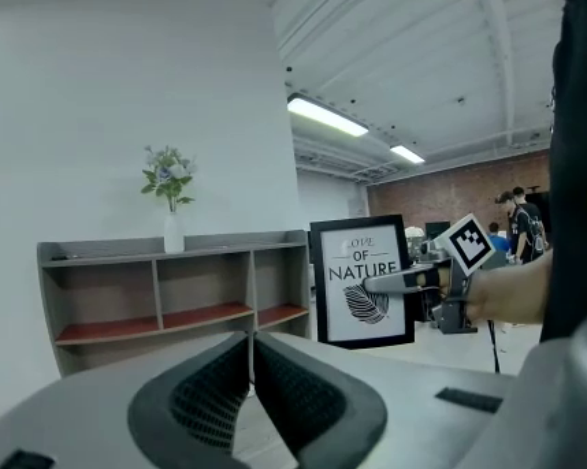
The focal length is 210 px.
farthest of point (424, 205) and point (210, 93):
point (424, 205)
depth margin point (327, 64) over point (296, 347) (inches):
78.1
farther target (point (371, 136), point (242, 285)):
point (371, 136)
